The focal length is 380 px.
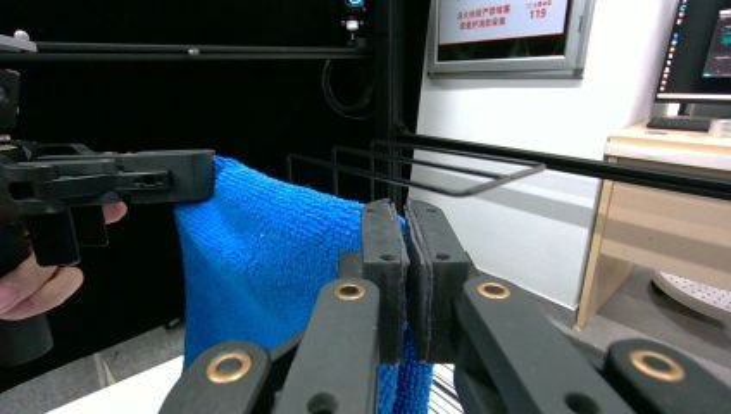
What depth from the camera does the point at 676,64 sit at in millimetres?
1335

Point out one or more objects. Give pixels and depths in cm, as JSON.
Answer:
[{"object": "cloth", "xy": [268, 266], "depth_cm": 15.4}]

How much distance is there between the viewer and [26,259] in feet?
0.62

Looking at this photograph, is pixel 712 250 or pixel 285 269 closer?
pixel 285 269

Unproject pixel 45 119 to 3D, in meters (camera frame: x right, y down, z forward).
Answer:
(-0.819, -0.223, 0.955)

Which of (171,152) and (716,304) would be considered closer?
(171,152)

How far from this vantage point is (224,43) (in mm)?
1149

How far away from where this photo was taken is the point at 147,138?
3.649ft

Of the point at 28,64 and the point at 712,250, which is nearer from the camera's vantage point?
the point at 28,64

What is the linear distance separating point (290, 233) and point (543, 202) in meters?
1.44

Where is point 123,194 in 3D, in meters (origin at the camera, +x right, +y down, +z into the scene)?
(-0.113, -0.006, 0.175)

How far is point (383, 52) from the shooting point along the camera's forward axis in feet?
4.49

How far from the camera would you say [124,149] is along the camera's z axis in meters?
1.08

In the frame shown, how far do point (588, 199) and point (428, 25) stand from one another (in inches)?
36.20

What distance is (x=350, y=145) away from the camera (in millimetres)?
1586

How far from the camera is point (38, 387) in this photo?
47.36 inches

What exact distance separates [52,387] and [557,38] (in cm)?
198.7

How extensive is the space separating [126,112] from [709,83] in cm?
188.5
